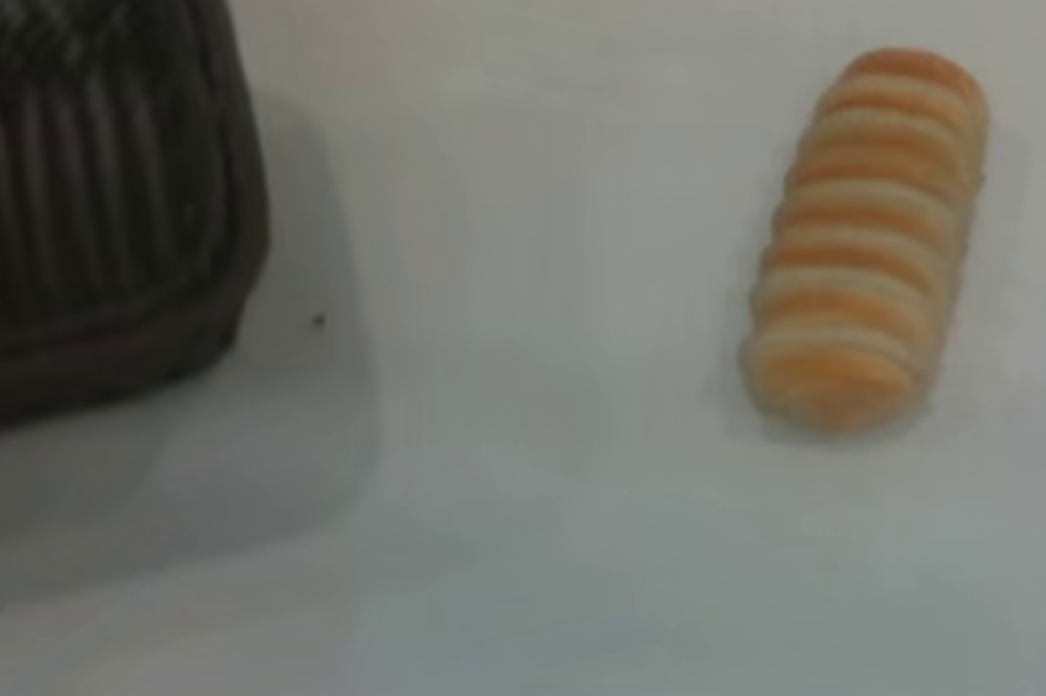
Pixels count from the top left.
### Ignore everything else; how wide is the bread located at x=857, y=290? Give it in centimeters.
6.1 cm

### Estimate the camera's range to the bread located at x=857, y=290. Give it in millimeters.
471 mm

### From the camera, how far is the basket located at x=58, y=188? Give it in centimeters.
53.5 cm

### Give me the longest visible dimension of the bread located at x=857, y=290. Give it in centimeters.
13.2 cm

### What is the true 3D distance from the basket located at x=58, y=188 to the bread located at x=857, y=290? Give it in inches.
11.1 in

